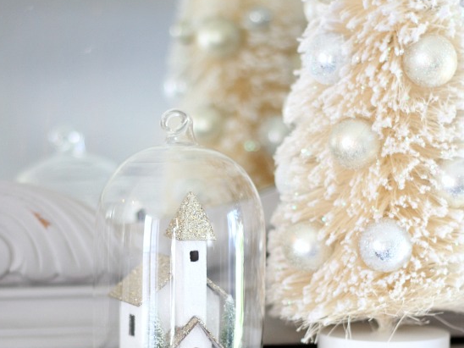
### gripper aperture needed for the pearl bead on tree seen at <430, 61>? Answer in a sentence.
My estimate is 2.5 centimetres.

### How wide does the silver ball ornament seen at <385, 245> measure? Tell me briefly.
About 2.4 centimetres, judging by the image.

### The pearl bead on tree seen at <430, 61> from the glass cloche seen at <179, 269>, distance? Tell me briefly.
Around 15.1 centimetres, point to point.

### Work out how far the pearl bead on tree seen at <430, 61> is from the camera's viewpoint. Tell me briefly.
Around 59.1 centimetres.

